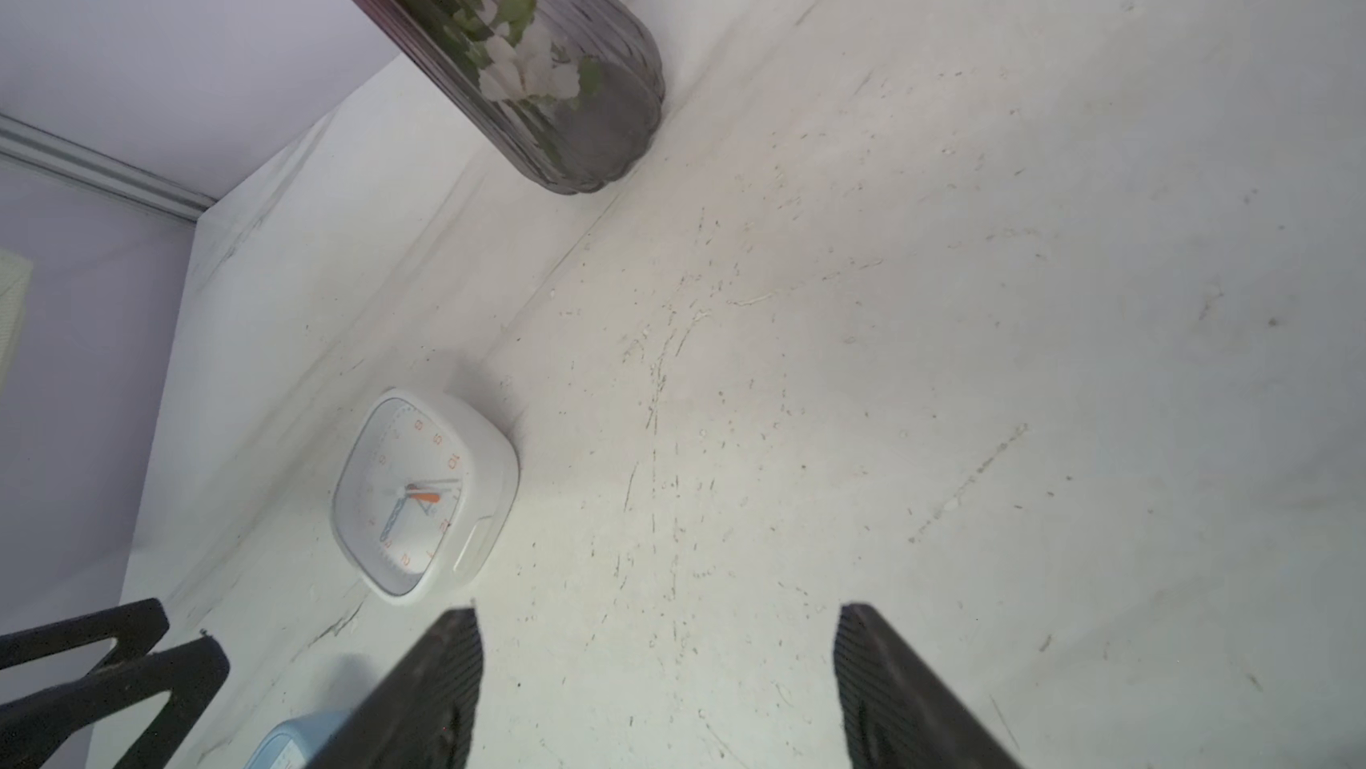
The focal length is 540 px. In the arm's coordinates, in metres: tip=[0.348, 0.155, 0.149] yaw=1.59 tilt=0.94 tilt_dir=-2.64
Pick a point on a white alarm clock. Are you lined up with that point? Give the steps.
White alarm clock: at (428, 477)
Where the gripper would land if it went straight down: (843, 584)
Gap right in the picture ≈ -0.202 m
Gap up in the picture ≈ 0.040 m
Picture right, in the arm's axes = (cos(yaw), sin(yaw)) = (cos(1.59), sin(1.59)) = (-0.019, 1.000)
Picture up, in the arm's axes = (-sin(yaw), cos(yaw)) = (-1.000, -0.019)
Move = gap right × picture right + gap up × picture up = -0.202 × (-0.019, 1.000) + 0.040 × (-1.000, -0.019) = (-0.036, -0.203) m
Target = tip + move = (0.348, 0.155) + (-0.036, -0.203) = (0.312, -0.048) m
Distance to move = √((-0.036)² + (-0.203)²) = 0.206 m
Lined up (within 0.02 m)? 0.206 ≥ 0.02, so no
